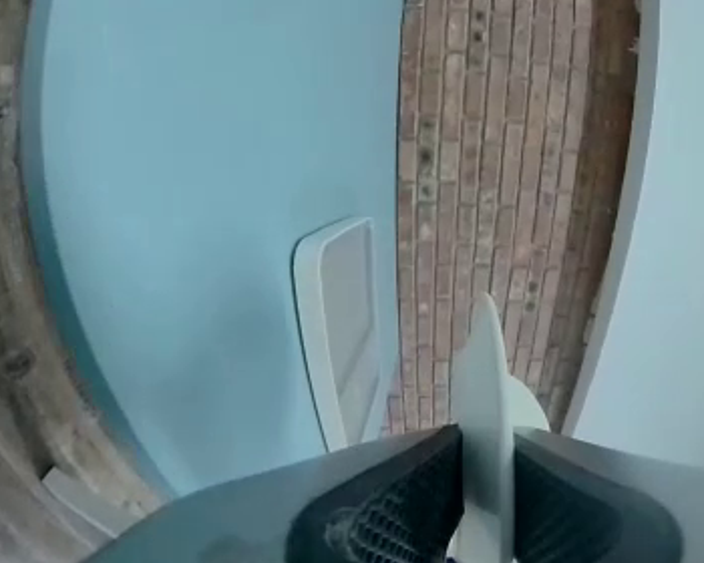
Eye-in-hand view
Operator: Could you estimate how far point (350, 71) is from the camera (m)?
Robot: ~0.41 meters
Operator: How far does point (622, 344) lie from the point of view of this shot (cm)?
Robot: ~69 centimeters
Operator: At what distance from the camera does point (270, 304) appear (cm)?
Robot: ~28 centimeters
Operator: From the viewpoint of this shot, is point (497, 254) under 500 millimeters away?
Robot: no
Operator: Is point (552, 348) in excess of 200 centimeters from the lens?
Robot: no
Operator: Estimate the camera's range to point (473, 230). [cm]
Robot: ~83 centimeters
